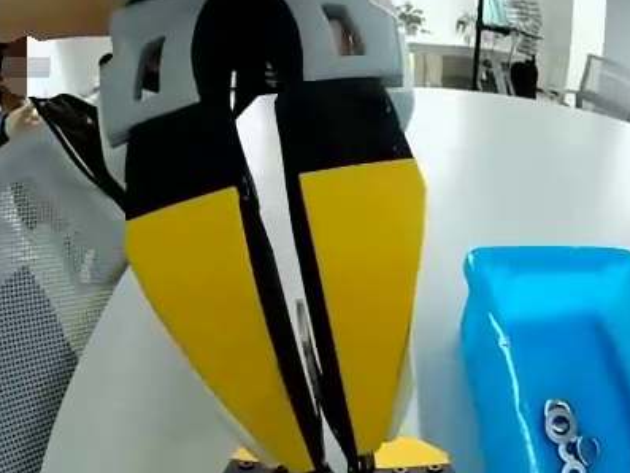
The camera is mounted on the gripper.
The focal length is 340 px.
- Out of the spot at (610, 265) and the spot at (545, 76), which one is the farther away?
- The spot at (545, 76), by depth.
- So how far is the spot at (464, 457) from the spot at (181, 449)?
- 5.4 inches
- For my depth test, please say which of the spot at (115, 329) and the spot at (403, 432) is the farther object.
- The spot at (115, 329) is more distant.
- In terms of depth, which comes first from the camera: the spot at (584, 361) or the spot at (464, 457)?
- The closer one is the spot at (464, 457).
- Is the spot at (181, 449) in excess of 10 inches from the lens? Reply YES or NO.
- NO
